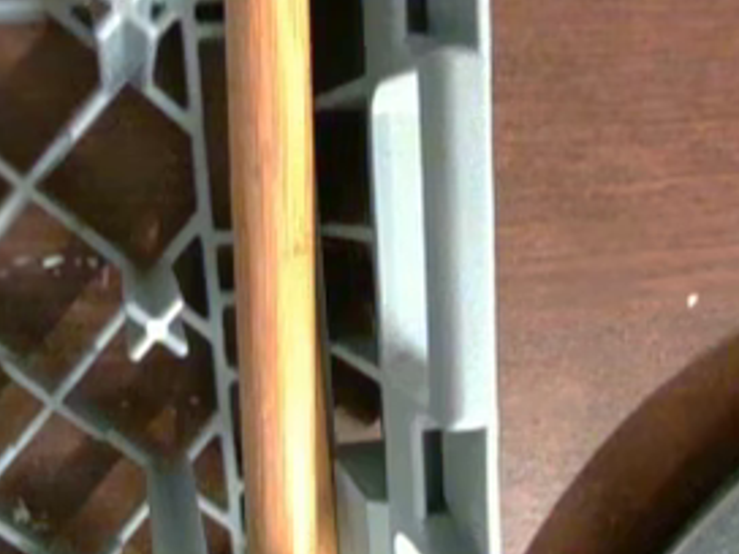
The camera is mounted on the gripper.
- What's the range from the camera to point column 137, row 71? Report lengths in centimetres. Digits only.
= 22.4
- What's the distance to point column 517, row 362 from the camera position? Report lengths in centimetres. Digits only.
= 27.3
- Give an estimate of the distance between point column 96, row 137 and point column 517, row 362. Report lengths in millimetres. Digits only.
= 139
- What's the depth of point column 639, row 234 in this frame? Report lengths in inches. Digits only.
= 11.0
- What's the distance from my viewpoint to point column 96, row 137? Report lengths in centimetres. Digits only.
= 22.8
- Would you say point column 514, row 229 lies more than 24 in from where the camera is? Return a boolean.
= False
